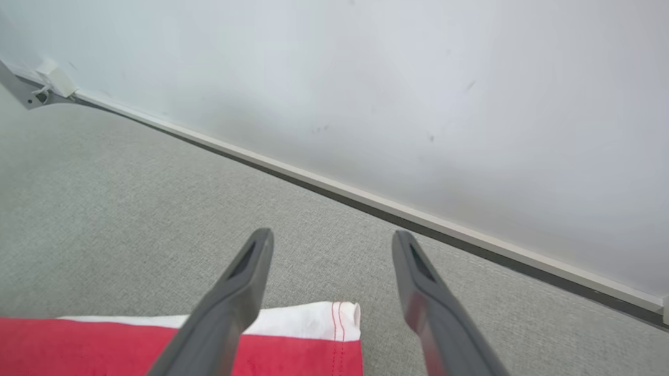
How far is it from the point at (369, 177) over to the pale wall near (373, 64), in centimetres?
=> Estimated: 22.2 cm.
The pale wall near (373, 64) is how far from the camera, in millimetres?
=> The depth is 366 mm.
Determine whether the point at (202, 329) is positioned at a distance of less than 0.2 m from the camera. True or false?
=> true
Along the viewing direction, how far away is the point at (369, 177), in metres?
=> It's 0.546 m away.
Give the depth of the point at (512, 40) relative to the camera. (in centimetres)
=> I'd say 27.5 cm.
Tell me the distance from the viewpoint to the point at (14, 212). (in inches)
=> It's 10.9 in away.
